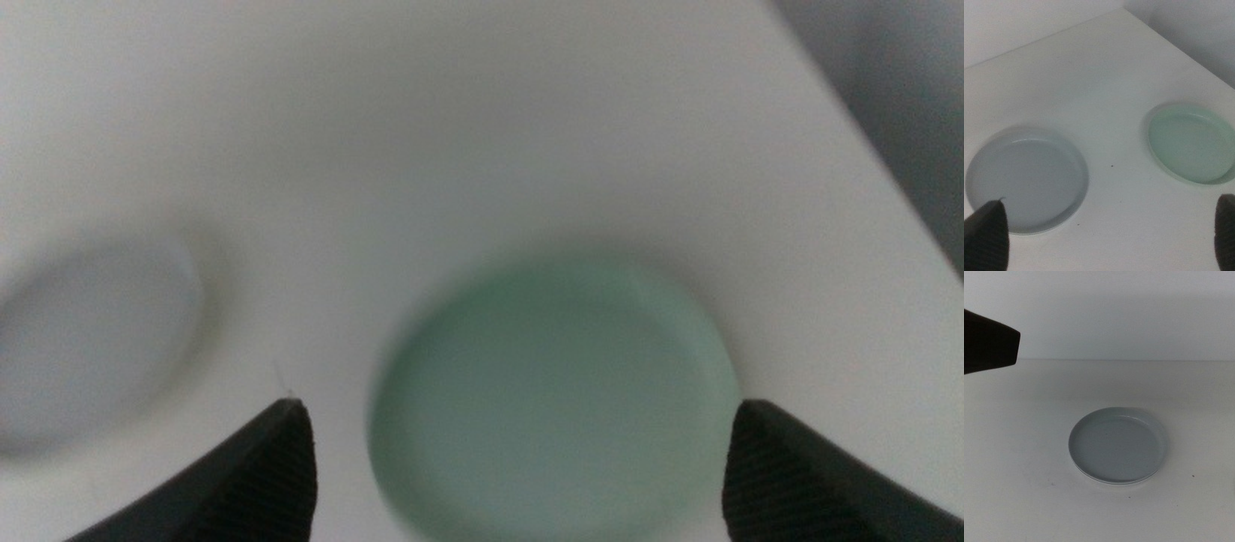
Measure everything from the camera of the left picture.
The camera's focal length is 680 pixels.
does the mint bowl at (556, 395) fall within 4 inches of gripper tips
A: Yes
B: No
B
